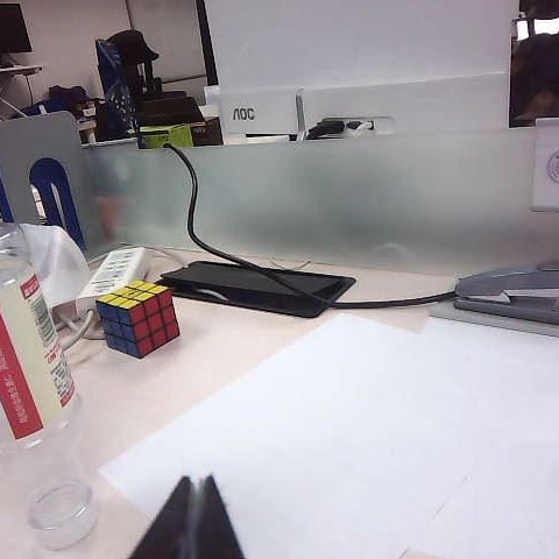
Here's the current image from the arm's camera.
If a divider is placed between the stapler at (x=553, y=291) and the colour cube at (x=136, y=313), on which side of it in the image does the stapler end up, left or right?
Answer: right
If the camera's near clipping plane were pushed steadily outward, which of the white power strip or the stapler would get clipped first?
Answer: the stapler
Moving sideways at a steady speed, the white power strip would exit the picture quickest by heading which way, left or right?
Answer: left
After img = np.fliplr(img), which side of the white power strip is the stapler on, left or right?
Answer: left
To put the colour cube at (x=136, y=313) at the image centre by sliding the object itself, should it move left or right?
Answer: right
